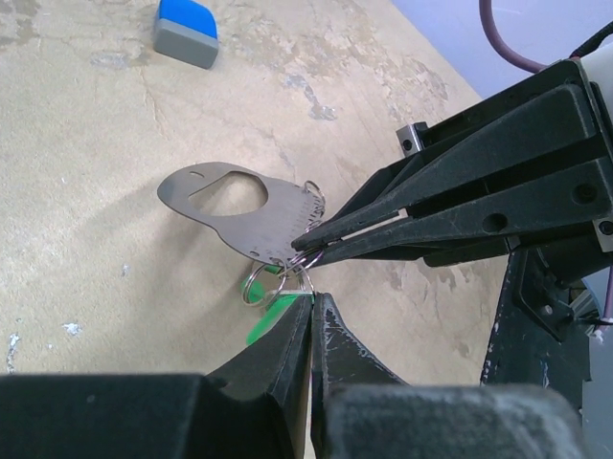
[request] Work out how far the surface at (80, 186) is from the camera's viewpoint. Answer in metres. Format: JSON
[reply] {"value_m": 0.228}
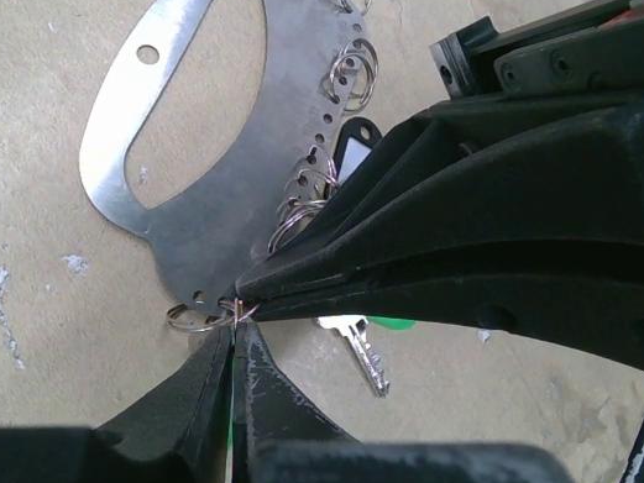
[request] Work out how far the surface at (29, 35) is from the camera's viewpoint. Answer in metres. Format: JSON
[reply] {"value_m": 0.164}
